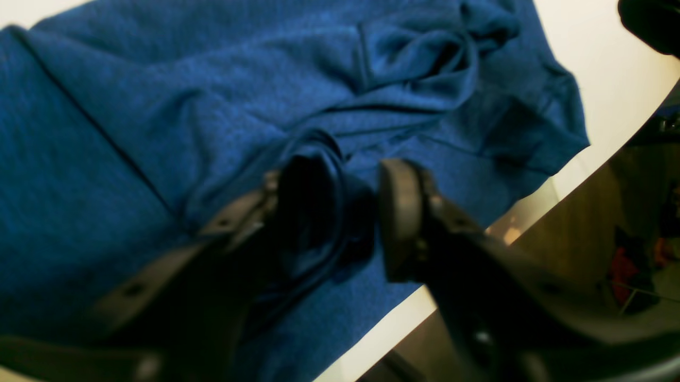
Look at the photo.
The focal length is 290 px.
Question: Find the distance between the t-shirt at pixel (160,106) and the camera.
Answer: The depth is 0.122 metres.

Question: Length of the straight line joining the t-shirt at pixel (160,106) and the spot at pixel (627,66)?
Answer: That's roughly 0.442 metres.

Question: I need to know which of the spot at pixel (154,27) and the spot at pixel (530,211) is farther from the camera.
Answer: The spot at pixel (530,211).

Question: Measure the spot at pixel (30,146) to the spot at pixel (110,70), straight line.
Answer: They're about 0.040 metres apart.

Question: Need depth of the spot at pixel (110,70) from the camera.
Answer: It's roughly 0.114 metres from the lens.

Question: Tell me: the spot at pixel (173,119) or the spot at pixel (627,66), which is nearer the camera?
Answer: the spot at pixel (173,119)

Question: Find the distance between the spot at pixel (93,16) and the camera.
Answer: That's 0.118 metres.

